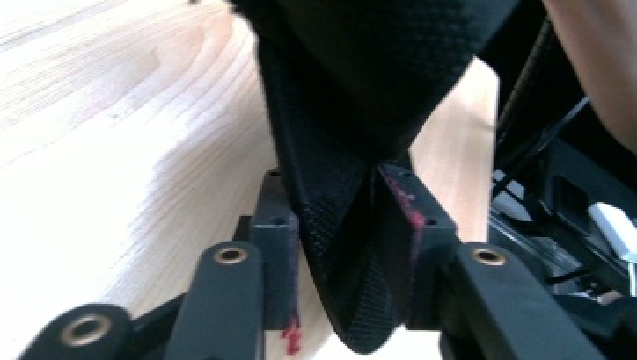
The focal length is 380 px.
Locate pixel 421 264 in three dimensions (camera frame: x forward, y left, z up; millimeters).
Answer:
(80, -21, -17)

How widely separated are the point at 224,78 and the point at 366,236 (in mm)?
190

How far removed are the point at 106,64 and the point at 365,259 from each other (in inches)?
8.02

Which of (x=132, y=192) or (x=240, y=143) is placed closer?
(x=132, y=192)

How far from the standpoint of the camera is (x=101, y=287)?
15.6 cm

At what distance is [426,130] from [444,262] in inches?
10.77

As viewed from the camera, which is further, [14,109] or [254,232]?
[14,109]

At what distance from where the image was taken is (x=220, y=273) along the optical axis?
67 millimetres

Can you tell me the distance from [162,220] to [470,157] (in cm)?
26.7

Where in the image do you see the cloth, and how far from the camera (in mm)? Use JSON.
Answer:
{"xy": [349, 253], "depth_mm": 108}

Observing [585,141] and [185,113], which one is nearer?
[185,113]

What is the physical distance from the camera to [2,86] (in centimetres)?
18.6

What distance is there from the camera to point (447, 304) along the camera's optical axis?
7.6 cm

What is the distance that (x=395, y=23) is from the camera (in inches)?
3.21

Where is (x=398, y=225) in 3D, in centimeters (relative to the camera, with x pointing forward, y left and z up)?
(8.9, -1.8, -1.0)

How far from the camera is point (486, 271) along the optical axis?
69mm

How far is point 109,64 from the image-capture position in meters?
0.226

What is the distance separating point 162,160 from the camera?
0.205m
